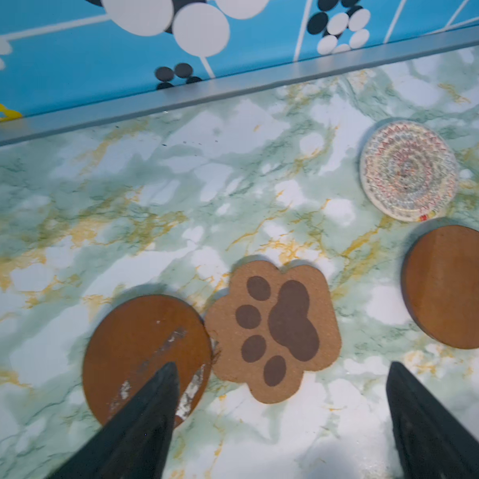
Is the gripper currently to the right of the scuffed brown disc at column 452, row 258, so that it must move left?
Nope.
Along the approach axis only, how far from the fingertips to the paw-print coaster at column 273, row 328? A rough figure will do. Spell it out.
Twelve centimetres.
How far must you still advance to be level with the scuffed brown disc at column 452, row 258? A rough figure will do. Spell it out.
Sixteen centimetres.
